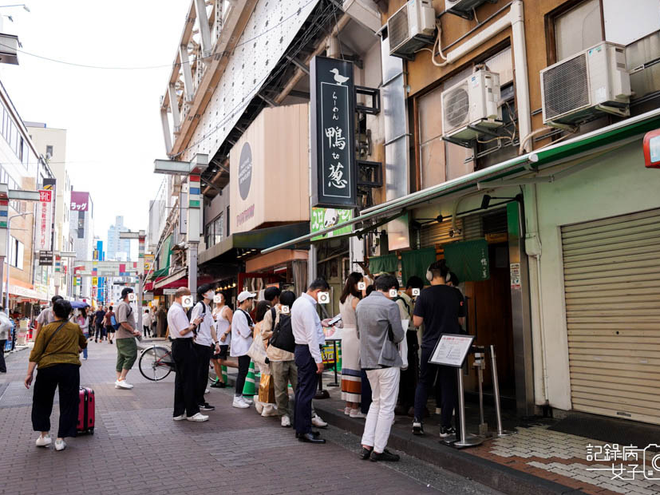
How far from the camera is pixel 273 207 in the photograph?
16.0 meters

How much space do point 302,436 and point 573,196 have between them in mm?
4676

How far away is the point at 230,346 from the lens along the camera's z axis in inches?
425

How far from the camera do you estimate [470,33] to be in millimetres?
9199

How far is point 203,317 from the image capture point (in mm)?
8575

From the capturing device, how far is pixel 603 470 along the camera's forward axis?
16.9 feet

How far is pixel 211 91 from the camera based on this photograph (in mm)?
28566

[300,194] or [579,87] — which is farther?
[300,194]

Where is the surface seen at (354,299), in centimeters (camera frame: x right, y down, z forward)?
(35, 75, 781)

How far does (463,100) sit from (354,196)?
3.43 metres

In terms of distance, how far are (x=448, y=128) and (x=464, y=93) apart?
0.60 meters

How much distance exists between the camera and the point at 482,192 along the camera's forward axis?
8.76 m

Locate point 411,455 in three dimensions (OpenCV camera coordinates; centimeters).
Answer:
(94, 241, 634)

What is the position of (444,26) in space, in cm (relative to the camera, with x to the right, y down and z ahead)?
(207, -401, 996)

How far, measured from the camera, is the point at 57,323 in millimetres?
6653

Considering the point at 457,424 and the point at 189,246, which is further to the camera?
the point at 189,246

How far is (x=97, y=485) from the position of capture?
5.13 m

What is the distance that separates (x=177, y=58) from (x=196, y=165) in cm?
2028

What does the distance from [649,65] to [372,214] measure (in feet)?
13.5

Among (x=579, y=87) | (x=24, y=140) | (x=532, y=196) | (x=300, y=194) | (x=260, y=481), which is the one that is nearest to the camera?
(x=260, y=481)

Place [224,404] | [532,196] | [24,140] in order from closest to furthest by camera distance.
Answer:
[532,196]
[224,404]
[24,140]

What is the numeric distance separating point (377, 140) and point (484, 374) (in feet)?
19.0
